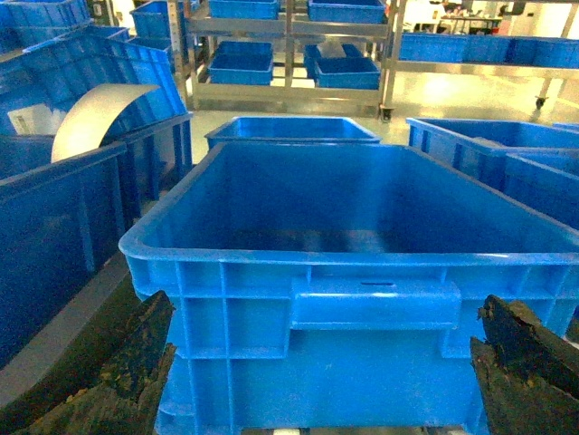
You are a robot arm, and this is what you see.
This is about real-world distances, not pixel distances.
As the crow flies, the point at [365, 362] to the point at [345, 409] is 0.05 metres.
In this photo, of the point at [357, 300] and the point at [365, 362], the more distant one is the point at [365, 362].
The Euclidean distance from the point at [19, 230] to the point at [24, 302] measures 0.08 metres.
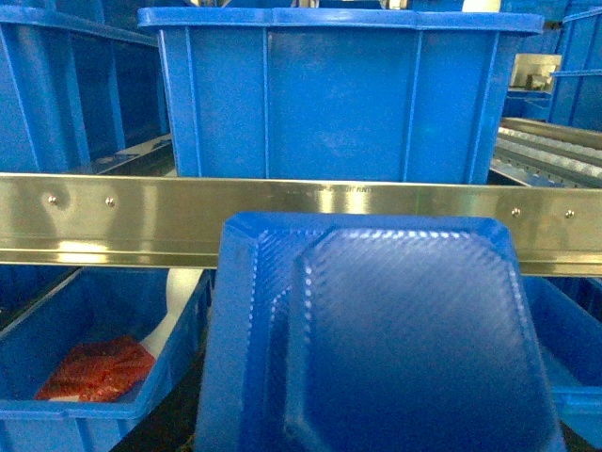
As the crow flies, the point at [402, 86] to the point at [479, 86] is 0.07 metres.
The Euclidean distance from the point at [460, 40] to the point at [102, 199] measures 0.34 metres.
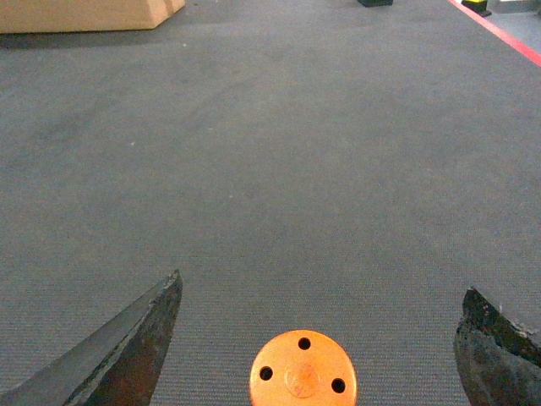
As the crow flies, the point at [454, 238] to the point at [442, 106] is 0.27 metres.
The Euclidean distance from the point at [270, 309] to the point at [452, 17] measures 0.88 metres.
